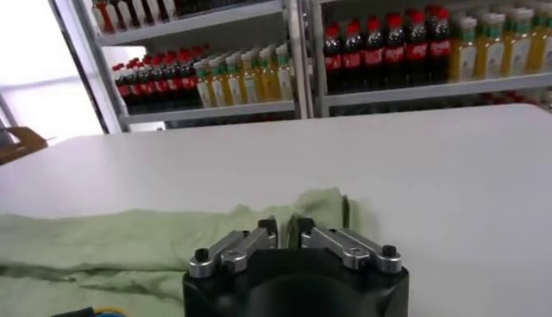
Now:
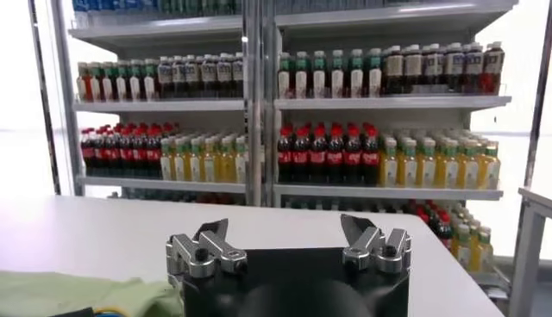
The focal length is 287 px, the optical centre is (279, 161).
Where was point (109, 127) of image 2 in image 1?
[138, 60]
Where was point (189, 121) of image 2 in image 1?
[218, 39]
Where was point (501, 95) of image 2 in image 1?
out of view
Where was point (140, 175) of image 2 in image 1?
[180, 106]
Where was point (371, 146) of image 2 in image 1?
[441, 31]
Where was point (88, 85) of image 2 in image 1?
[105, 14]
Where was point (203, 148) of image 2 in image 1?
[240, 66]
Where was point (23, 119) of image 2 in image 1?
[58, 68]
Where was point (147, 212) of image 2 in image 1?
[197, 138]
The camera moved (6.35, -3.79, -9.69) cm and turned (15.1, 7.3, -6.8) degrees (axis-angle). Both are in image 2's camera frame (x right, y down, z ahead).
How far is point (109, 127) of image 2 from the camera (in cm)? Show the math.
In image 1: (138, 60)
Lens distortion: small
Without the rotation = (138, 60) rotated by (-15.1, -7.3, 6.8) degrees = (109, 118)
Parallax in y = 118 − 127 = -9 px, too small to triangulate
Depth by eye ≈ 149.4 cm
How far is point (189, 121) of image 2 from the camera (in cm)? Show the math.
In image 1: (218, 39)
Lens distortion: small
Without the rotation = (218, 39) rotated by (-15.1, -7.3, 6.8) degrees = (195, 111)
Parallax in y = 111 − 121 = -10 px
Pixels from centre = 111 − 161 = -50 px
Depth = (focal length × move down − pixels from centre × move ahead) ÷ parallax = (287 × (-3.79) − (-50) × (-9.69)) ÷ (-10) = (-1087.73 − 484.5) ÷ (-10) = -1572.23 ÷ (-10) = 157.2 cm
